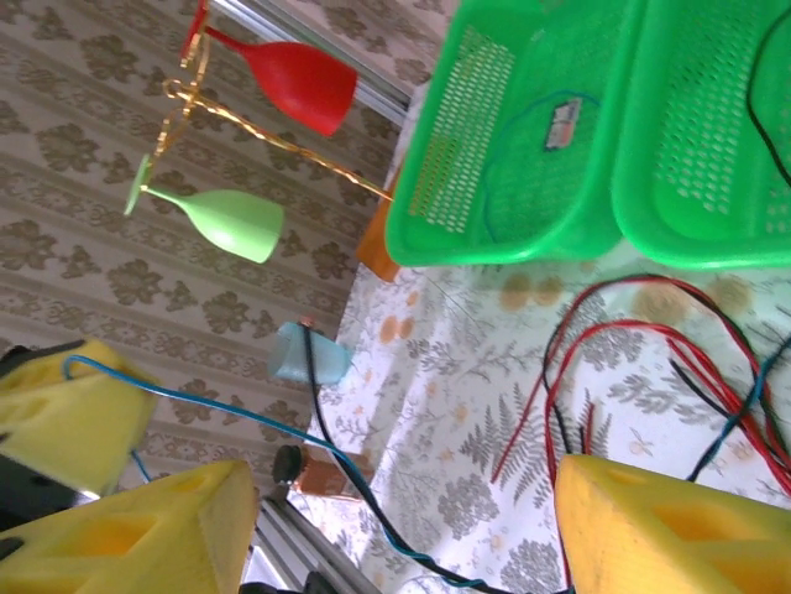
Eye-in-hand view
How far forward, along the gripper's axis, is the green basket @ [701, 194] from the tips of the jaws?
A: 34.2 cm
B: 16.1 cm
C: 11.0 cm
D: 23.4 cm
D
How far left or right should I steer the arm to line up with the green basket @ [701, 194]?
A: right: 19.5 cm
B: left: 19.5 cm
A
In the wrist image, what vertical offset does the green basket @ [701, 194] have from the end effector's pointing axis, in cm?
Up: 0.1 cm.
